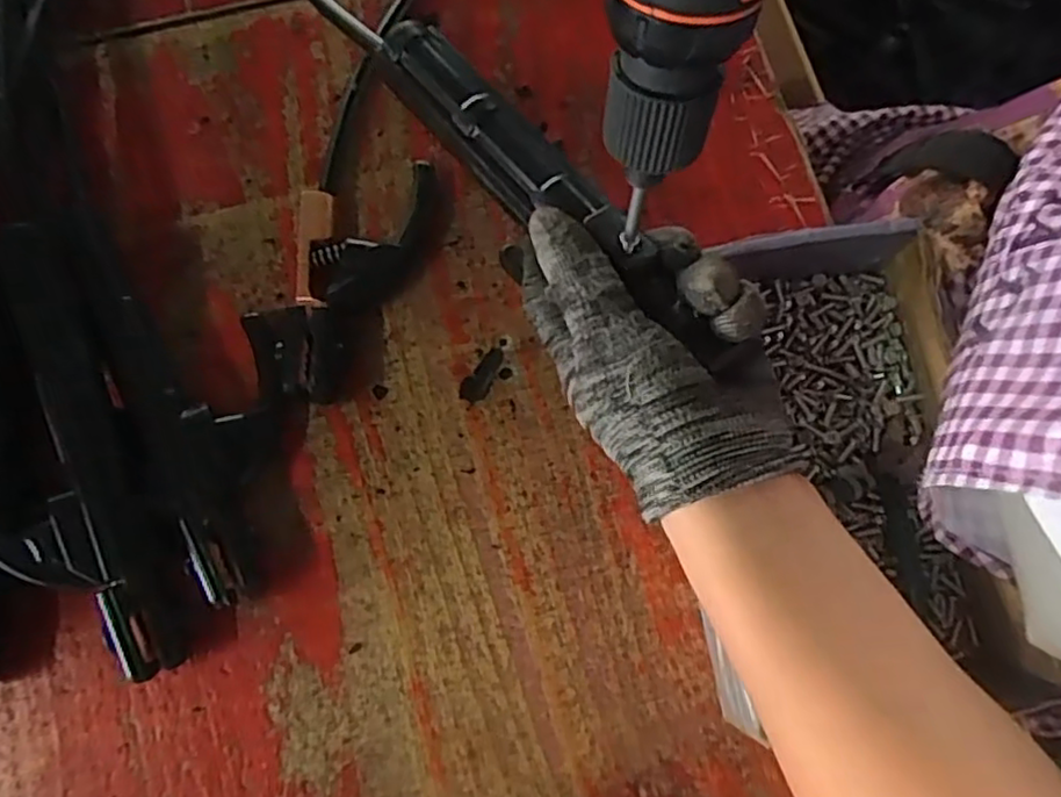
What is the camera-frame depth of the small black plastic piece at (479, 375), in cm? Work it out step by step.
Edges: (502, 348), (460, 399)
Real span across the line of sight ≈ 3.2 cm
Span in pixels = sqrt((502 - 460)^2 + (399 - 348)^2) = 66 px
Focal length ≈ 740 px
Depth = focal length * real span / span in pixels = 740 * 3.2 / 66 = 35.9 cm
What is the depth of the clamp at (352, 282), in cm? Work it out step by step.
Edges: (423, 161), (307, 400)
Real span across the line of sight ≈ 12.9 cm
Span in pixels = sqrt((423 - 307)^2 + (400 - 161)^2) = 266 px
Depth = focal length * real span / span in pixels = 740 * 12.9 / 266 = 35.9 cm
